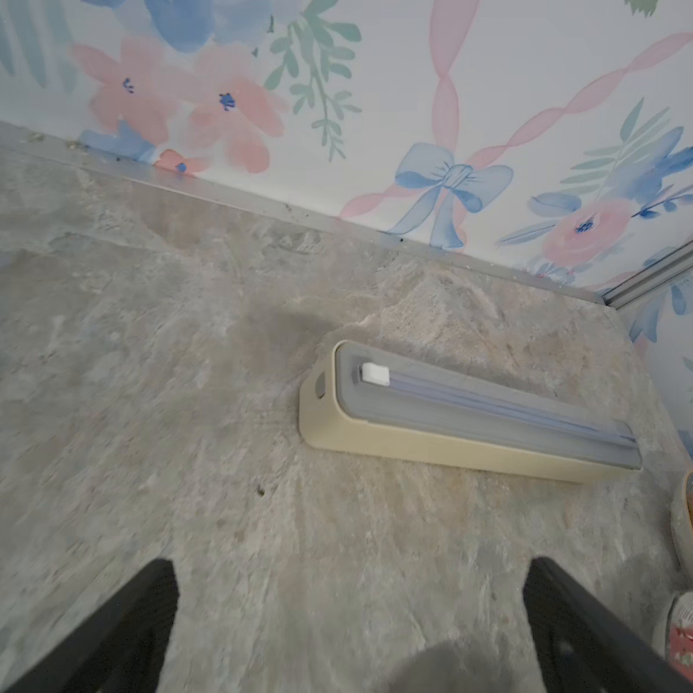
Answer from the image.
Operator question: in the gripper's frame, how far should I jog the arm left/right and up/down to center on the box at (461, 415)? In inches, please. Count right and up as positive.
(3.1, -3.0)
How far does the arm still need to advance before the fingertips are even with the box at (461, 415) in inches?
6.6
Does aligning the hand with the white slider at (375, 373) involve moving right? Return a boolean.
true
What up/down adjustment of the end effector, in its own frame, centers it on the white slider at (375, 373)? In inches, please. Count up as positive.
-1.3
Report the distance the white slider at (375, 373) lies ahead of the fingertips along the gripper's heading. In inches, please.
5.8
